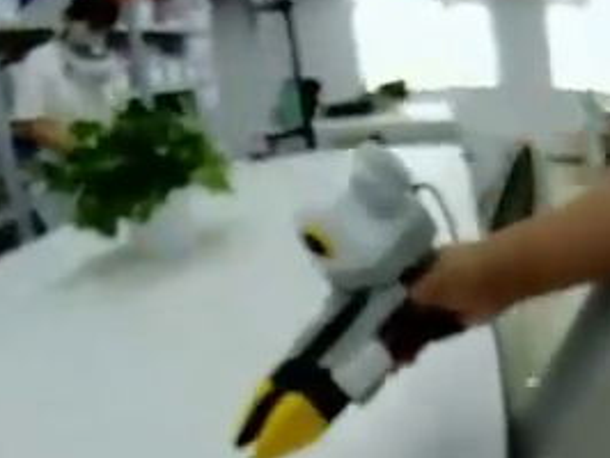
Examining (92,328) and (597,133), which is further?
(597,133)

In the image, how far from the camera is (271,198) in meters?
1.302

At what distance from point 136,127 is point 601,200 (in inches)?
30.86

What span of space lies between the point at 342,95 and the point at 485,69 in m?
1.568

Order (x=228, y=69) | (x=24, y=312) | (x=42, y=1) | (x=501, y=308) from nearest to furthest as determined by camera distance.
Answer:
(x=501, y=308), (x=24, y=312), (x=42, y=1), (x=228, y=69)

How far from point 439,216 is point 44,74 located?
1546 mm

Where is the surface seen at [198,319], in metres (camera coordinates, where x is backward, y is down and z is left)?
(-0.640, 0.122, 0.144)

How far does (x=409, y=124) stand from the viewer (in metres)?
3.090

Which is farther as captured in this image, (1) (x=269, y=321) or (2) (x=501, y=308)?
(1) (x=269, y=321)

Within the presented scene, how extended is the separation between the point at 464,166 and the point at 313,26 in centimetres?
426.9

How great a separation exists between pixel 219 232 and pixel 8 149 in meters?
1.750

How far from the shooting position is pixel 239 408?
43.9 cm

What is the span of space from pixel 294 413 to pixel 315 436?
0.021 meters

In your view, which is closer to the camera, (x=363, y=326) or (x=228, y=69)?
(x=363, y=326)

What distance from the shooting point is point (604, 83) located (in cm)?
427.7

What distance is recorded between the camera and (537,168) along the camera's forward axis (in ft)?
3.421

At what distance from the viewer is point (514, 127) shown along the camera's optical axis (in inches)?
186.42

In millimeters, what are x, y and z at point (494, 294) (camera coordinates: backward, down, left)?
(-304, 39, -126)

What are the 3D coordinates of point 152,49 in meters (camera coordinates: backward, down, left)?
(-3.785, -1.560, 1.221)

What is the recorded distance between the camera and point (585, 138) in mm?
4182

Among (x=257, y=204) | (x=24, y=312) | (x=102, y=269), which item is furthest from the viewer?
(x=257, y=204)

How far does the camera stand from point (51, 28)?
242.8 cm

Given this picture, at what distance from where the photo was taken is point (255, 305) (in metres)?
0.664
